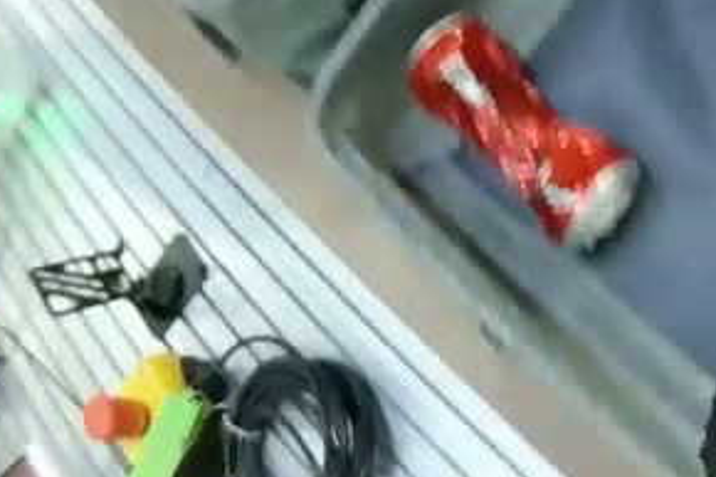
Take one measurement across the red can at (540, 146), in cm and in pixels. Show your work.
Actual size ≈ 12.8 cm
Endpoints: (425, 31), (617, 223)
Size in pixels = √((617 - 425)² + (223 - 31)²) = 272 px
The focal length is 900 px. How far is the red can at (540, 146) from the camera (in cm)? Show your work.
Depth = focal length · actual size / size in pixels = 900 · 12.8 / 272 = 42.4 cm
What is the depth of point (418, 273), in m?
0.480
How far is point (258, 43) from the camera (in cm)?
47.4
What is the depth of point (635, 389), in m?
0.393
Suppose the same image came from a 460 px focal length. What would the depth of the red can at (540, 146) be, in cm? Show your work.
Depth = focal length · actual size / size in pixels = 460 · 12.8 / 272 = 21.6 cm
